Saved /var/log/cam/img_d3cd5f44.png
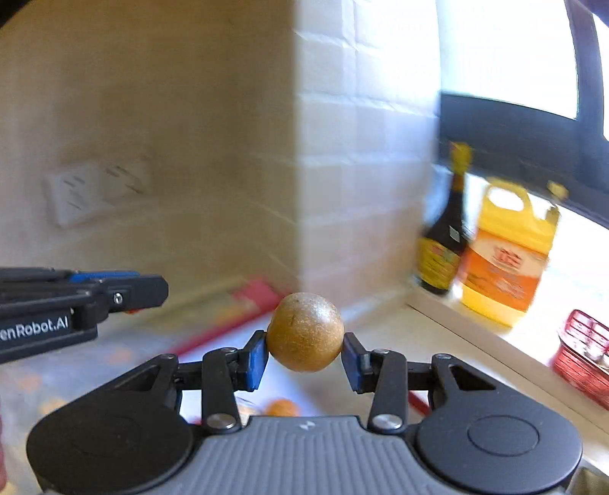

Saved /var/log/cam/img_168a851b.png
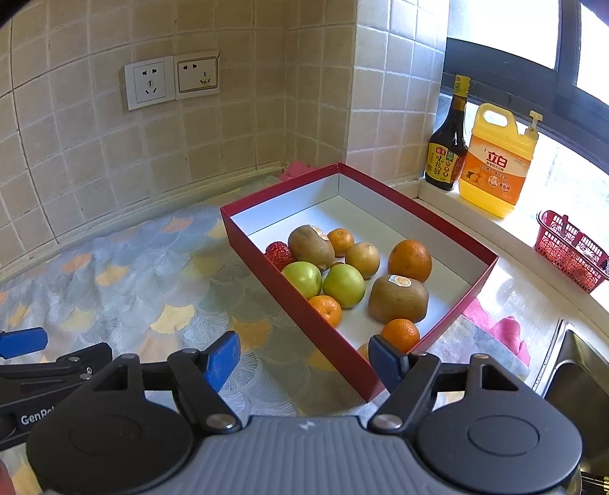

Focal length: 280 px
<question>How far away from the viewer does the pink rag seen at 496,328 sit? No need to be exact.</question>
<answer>29 cm</answer>
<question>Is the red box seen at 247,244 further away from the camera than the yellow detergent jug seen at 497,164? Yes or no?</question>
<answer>No</answer>
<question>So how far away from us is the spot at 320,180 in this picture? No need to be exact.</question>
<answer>46 cm</answer>
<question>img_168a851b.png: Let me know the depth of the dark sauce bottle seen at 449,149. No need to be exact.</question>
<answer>51 cm</answer>
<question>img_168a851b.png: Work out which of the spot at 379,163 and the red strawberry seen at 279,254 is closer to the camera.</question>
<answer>The red strawberry seen at 279,254</answer>
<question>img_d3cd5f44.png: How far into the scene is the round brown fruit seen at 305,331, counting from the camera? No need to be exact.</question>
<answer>12 cm</answer>
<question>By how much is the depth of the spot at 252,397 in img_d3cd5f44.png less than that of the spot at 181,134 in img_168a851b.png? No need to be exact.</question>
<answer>13 cm</answer>
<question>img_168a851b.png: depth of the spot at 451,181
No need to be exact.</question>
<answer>56 cm</answer>
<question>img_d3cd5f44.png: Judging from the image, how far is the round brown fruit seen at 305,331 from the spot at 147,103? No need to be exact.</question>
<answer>42 cm</answer>
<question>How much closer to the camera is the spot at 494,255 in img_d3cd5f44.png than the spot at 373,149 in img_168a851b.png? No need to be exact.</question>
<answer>11 cm</answer>
